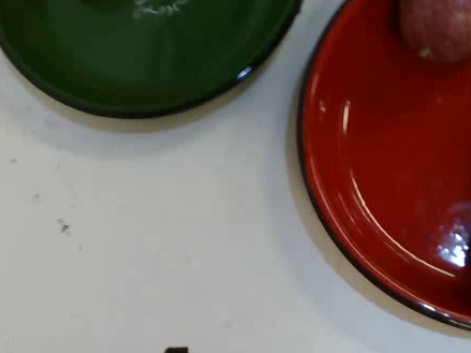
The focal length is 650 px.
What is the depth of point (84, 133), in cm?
44.7
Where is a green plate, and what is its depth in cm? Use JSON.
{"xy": [115, 55], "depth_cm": 44.4}
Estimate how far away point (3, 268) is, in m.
0.441
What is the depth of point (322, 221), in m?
0.389
